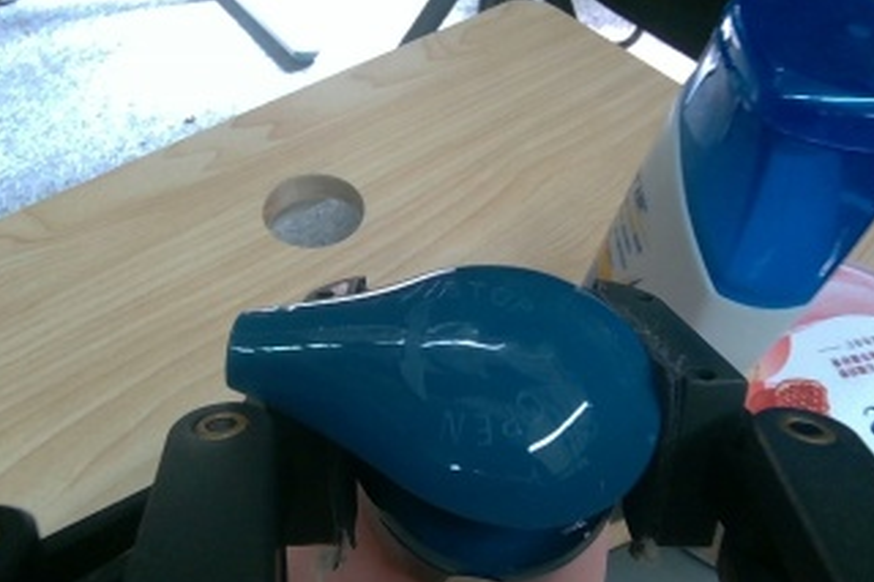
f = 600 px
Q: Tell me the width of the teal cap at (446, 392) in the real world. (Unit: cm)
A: 4.3 cm
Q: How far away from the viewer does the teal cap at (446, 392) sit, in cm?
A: 7.2 cm
